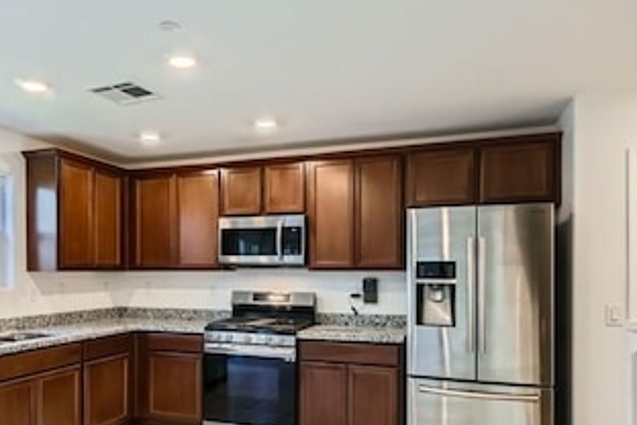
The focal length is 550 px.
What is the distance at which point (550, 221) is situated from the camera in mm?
3662

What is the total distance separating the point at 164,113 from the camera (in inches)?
147

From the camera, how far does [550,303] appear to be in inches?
142

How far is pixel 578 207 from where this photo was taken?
3.72 metres

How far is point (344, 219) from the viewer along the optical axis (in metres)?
4.47

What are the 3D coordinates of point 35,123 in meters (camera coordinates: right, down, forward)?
(-2.13, -0.66, 3.91)

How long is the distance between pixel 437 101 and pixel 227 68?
1465 millimetres

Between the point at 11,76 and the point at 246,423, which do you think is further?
the point at 246,423

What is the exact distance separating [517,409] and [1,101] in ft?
12.7

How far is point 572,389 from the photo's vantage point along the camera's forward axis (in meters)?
3.66

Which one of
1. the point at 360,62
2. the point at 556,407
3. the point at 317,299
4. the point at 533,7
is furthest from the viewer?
the point at 317,299

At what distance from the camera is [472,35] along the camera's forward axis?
277 cm

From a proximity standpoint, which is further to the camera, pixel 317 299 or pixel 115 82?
pixel 317 299

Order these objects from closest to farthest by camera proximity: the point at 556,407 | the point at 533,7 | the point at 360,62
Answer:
the point at 533,7, the point at 360,62, the point at 556,407

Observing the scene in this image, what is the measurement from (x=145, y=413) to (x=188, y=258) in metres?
1.41

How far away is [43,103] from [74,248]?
4.27 feet

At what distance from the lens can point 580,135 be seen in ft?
12.3

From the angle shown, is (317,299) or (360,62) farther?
(317,299)

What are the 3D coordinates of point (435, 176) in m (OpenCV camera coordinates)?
(0.82, -0.24, 4.25)

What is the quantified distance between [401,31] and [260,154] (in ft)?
8.21

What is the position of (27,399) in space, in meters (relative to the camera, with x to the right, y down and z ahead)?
(-1.92, 1.22, 3.27)

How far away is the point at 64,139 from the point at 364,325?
2.98 m

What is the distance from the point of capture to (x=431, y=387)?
373 cm
